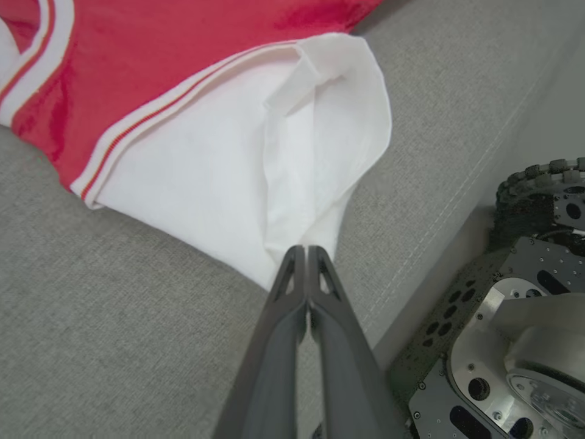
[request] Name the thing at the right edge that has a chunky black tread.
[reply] A wheel
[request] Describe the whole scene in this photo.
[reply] A red and white piece of fabric, which looks like a sports jersey, lies on a grey textured surface. Two dark, pointed gripper fingers reach in from the bottom, with their tips at the white part of the fabric. On the right is a metal robot base with round holes in its panels and a treaded wheel.
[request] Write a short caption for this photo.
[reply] Robot gripper reaching red and white fabric
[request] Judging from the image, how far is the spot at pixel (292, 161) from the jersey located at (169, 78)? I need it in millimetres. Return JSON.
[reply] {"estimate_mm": 87}
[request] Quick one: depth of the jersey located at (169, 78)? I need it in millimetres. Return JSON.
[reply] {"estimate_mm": 174}
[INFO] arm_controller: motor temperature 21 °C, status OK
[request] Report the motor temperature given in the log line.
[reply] The motor temperature is 21 °C.
